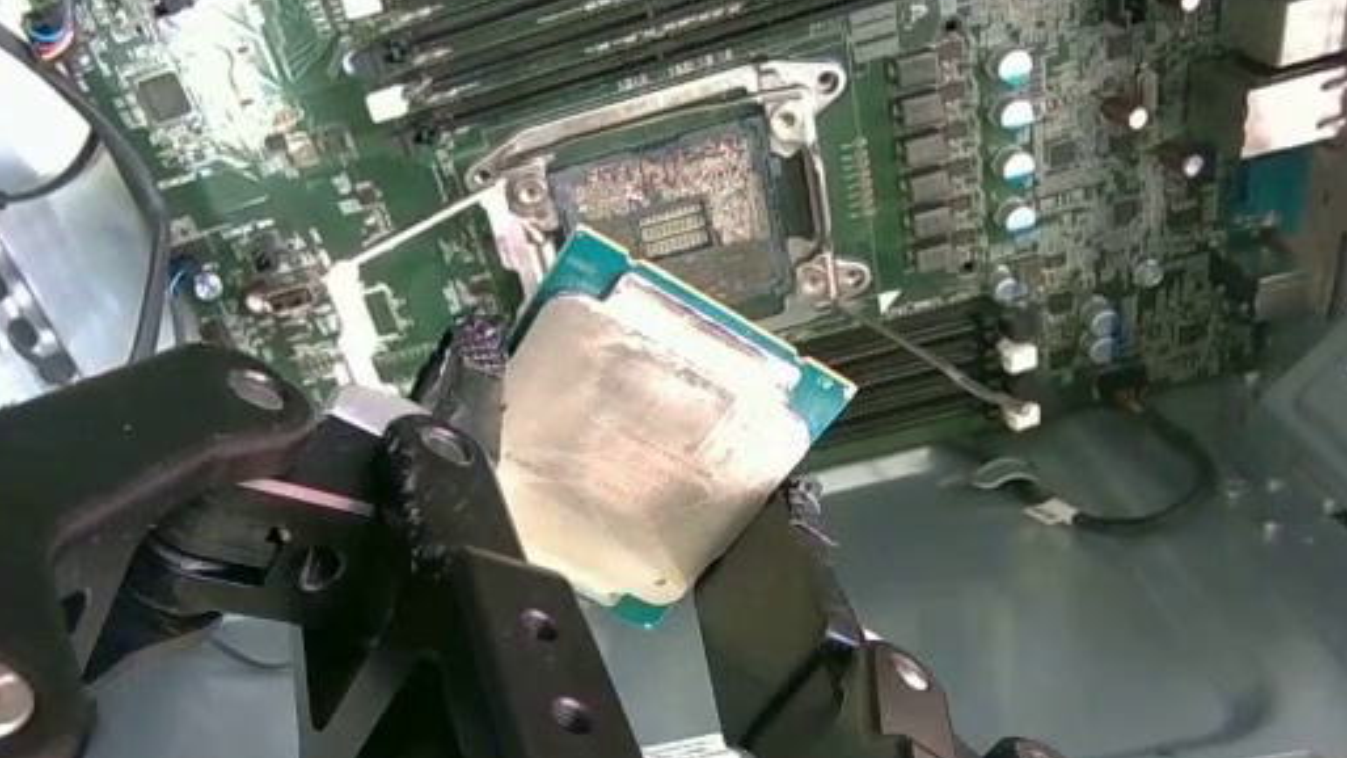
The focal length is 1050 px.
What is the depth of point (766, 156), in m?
0.276
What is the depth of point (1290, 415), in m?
0.258
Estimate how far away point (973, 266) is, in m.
0.295
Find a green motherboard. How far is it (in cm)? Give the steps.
Location: (1020, 129)
Endpoints: (155, 170), (1322, 170)
Span in the image = 1322 - 155 = 1167 px
Physical span ~ 30.6 cm
Depth = focal length * physical span / span in the image = 1050 * 30.6 / 1167 = 27.5 cm
